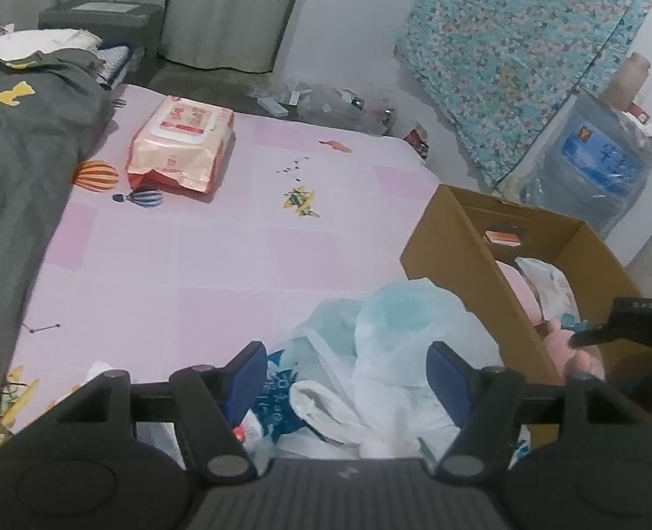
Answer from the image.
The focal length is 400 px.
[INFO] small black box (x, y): can't see any small black box
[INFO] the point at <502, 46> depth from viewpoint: 1244 mm
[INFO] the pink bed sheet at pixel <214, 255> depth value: 393 mm
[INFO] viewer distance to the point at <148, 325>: 308 mm
